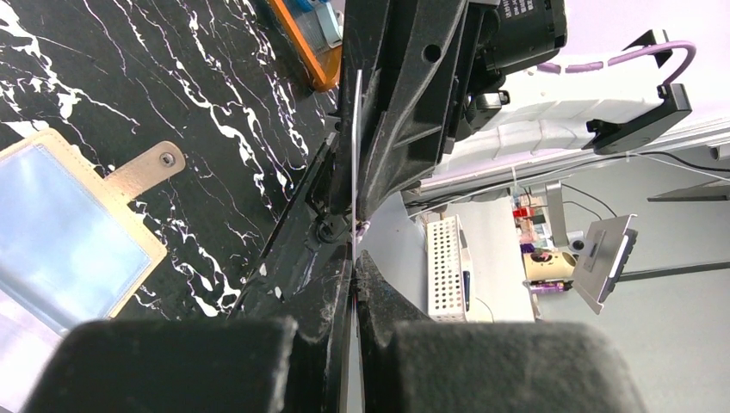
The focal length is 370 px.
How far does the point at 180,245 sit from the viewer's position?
0.283m

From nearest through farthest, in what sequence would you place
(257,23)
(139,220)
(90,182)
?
(90,182) < (139,220) < (257,23)

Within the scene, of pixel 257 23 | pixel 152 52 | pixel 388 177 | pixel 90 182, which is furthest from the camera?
pixel 257 23

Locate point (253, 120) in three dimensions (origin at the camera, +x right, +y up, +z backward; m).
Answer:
(-0.114, 0.098, -0.403)

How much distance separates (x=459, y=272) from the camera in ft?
2.962

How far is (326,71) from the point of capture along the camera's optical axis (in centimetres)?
56.7

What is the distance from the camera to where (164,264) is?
0.269 m

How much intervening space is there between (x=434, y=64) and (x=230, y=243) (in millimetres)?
244

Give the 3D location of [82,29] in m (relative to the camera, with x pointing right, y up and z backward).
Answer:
(-0.187, 0.122, -0.249)

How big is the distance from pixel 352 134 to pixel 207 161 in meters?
0.219

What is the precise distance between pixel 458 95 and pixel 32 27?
256 millimetres

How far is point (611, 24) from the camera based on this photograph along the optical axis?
578 millimetres

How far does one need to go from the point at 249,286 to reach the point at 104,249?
13.8 centimetres

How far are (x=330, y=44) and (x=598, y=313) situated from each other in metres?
0.698

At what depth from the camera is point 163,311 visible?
0.259m

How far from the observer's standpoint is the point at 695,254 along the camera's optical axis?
266.5cm

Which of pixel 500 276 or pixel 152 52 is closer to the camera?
pixel 152 52

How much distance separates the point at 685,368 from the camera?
7.382ft

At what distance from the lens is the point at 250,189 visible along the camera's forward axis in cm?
37.6

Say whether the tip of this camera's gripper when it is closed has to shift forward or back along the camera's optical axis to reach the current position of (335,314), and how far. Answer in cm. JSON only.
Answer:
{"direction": "back", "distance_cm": 6.8}

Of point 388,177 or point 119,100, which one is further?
point 119,100

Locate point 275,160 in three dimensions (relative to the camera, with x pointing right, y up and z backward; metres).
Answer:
(-0.094, 0.057, -0.426)

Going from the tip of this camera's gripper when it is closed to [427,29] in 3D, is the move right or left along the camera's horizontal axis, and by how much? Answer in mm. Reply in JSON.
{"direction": "right", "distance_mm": 33}

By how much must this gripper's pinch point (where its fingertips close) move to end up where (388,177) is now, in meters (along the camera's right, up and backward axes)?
(0.016, 0.033, -0.023)

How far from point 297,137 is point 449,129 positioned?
11.87 inches

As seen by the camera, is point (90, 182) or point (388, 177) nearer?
point (388, 177)

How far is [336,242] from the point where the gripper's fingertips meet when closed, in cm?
35.8
